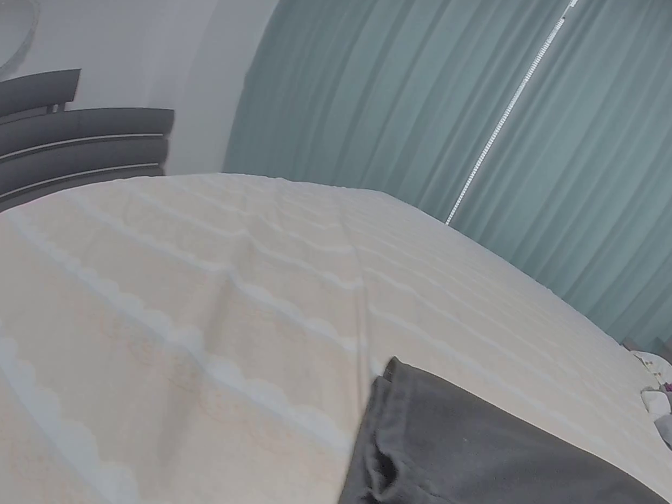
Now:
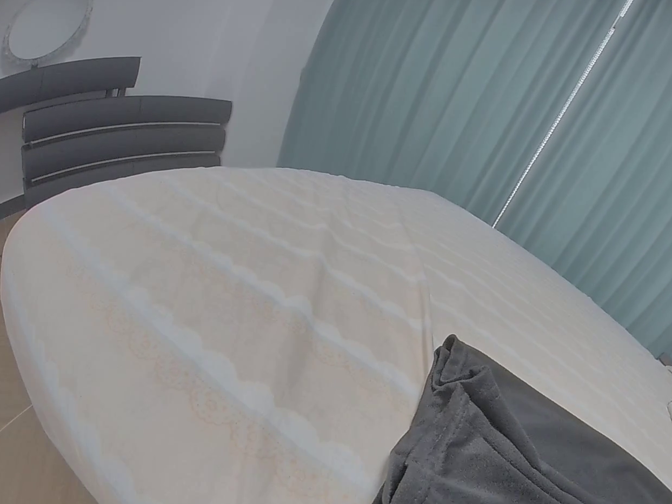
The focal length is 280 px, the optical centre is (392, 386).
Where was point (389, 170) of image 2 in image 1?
[338, 171]
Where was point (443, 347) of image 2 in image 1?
[383, 377]
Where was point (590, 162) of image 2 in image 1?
[542, 153]
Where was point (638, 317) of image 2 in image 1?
[597, 302]
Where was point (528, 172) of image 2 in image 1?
[480, 166]
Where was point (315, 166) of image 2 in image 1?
[262, 172]
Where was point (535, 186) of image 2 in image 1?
[487, 180]
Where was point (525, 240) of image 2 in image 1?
[480, 236]
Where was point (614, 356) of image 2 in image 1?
[582, 348]
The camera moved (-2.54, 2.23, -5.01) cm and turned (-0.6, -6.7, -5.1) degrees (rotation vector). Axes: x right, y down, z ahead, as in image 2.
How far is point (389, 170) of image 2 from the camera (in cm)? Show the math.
In image 1: (338, 171)
Lens distortion: too large to triangulate
Depth by eye ≈ 145.6 cm
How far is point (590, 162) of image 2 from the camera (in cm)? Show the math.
In image 1: (542, 153)
Lens distortion: too large to triangulate
Depth by eye ≈ 101.0 cm
